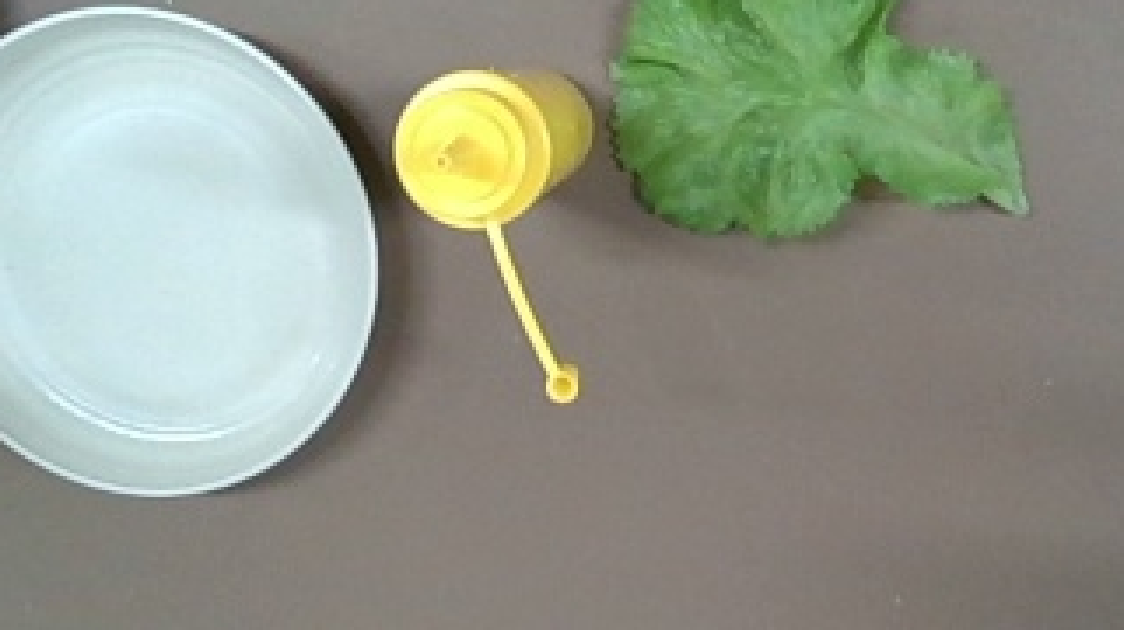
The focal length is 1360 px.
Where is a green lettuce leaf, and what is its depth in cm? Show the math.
Position in the image: (768, 85)
Endpoints: (615, 104), (988, 75)
Size in pixels = sqrt((988 - 615)^2 + (104 - 75)^2) = 374 px
Real size: about 14.4 cm
Distance = focal length * real size / size in pixels = 1360 * 14.4 / 374 = 52.4 cm
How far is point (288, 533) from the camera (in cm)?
58.3
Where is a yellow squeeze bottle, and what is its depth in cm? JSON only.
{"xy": [488, 138], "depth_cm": 39.0}
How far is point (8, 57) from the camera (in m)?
0.527
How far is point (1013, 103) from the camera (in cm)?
52.6
